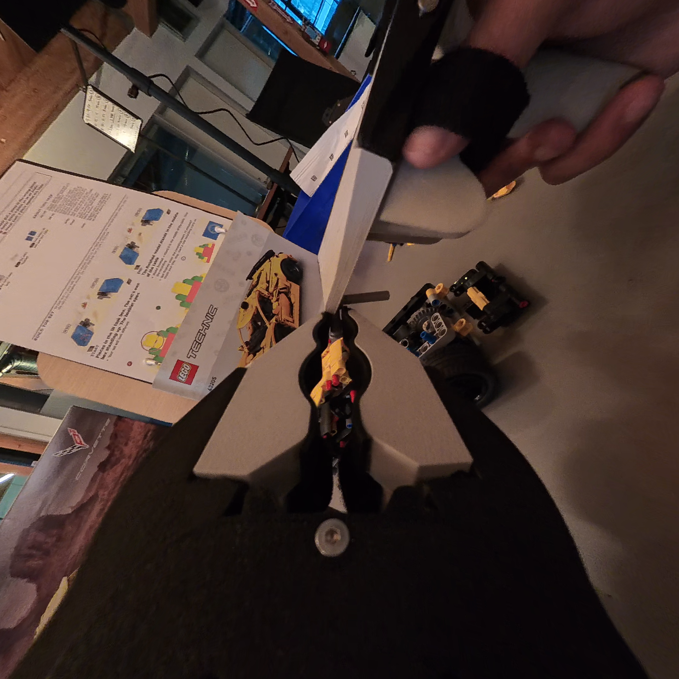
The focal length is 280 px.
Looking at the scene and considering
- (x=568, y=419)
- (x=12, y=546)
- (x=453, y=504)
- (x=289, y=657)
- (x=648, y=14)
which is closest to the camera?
(x=289, y=657)

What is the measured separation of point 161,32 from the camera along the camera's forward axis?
3.824 m

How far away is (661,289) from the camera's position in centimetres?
13.0

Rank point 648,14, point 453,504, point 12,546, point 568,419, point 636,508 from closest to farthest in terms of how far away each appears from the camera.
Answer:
1. point 453,504
2. point 648,14
3. point 636,508
4. point 568,419
5. point 12,546

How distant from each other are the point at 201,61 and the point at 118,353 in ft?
18.459

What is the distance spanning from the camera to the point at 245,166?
4.240 meters

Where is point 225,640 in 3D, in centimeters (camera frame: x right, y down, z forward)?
(-1.6, 4.1, 3.9)

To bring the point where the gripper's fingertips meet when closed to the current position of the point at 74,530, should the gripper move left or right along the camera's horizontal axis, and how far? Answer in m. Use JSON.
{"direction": "left", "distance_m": 0.301}

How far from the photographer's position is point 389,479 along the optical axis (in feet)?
0.229

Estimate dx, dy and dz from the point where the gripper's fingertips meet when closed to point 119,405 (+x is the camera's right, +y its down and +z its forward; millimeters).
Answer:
(-289, 101, 221)

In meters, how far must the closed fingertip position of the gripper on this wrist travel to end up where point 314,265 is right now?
0.329

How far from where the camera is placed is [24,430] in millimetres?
2681

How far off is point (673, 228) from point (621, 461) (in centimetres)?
11.2

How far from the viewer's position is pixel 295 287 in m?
0.440

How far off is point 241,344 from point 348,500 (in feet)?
0.795

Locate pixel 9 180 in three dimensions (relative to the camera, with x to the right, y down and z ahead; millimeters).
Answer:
(-536, -258, 462)

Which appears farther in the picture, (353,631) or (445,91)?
(445,91)

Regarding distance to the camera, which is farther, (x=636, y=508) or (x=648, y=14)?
(x=636, y=508)

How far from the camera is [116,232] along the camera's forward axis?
441 millimetres

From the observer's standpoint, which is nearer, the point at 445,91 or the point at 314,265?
the point at 445,91

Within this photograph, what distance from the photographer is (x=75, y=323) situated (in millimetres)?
393

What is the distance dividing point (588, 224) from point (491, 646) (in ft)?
0.700

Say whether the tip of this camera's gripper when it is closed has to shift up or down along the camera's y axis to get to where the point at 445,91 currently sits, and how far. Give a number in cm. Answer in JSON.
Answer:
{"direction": "up", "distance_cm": 6.4}

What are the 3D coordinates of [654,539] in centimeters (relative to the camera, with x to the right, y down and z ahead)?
(11.5, 7.3, 10.4)

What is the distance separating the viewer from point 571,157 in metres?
0.119

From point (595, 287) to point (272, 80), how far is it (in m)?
1.580

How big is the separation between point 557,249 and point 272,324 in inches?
12.94
